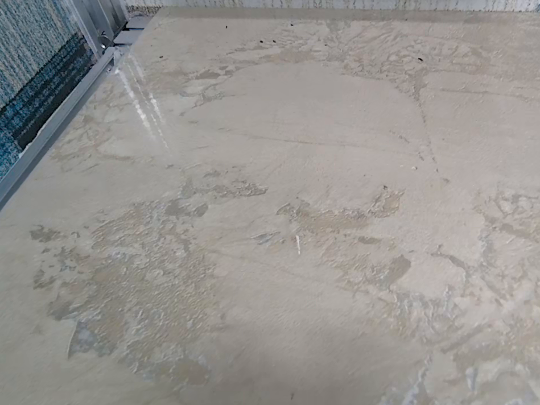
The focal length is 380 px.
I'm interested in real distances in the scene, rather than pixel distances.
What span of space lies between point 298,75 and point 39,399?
254mm

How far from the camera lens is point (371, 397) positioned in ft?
0.506

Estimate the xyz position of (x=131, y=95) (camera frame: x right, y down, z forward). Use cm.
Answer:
(-10.4, -7.7, 33.2)

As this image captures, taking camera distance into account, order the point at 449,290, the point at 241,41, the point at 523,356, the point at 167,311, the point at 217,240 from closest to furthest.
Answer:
the point at 523,356 < the point at 449,290 < the point at 167,311 < the point at 217,240 < the point at 241,41

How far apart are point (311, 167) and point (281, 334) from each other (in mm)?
107

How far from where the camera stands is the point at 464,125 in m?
0.252

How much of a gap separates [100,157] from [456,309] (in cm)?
24.4

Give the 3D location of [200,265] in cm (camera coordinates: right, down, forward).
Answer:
(-3.5, 3.2, 21.5)

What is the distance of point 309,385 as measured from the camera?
0.163 meters

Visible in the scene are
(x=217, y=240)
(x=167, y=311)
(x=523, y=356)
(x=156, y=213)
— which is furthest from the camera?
(x=156, y=213)

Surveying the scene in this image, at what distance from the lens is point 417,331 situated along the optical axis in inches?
6.61

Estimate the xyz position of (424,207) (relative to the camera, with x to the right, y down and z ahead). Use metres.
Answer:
(0.091, 0.002, 0.213)

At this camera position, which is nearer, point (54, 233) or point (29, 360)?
point (29, 360)

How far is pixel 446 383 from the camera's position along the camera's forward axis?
15.1 centimetres

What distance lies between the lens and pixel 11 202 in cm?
27.1

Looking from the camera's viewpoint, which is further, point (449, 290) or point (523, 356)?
point (449, 290)

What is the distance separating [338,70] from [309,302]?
198mm

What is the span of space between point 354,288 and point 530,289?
8.9cm

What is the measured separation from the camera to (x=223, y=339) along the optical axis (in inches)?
7.30

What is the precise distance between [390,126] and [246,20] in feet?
0.651

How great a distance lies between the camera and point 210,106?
0.309 meters

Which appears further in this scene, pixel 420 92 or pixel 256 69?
pixel 256 69

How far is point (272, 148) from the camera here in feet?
0.875
